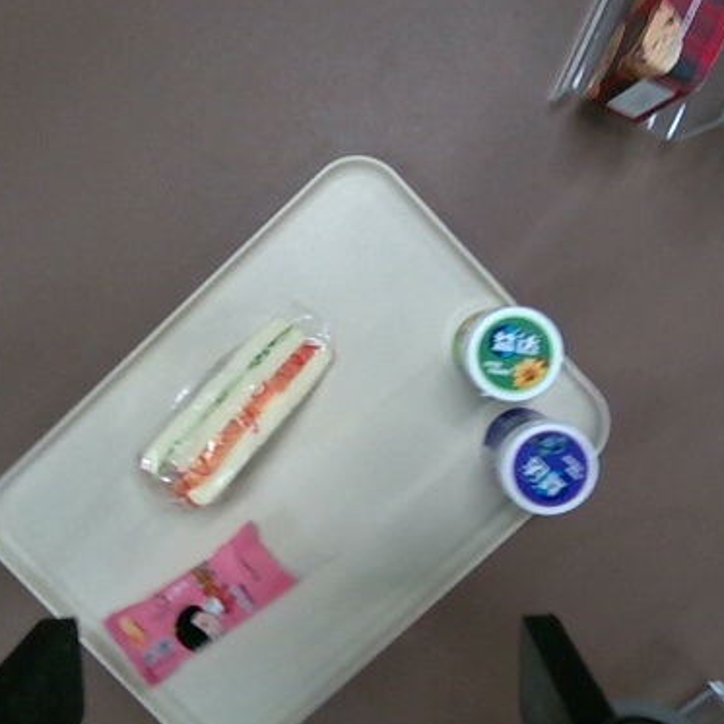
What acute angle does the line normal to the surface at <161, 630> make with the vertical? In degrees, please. approximately 1°
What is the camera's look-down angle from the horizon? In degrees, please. approximately 86°
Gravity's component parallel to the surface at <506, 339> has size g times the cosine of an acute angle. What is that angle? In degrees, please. approximately 86°
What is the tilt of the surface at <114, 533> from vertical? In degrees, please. approximately 89°
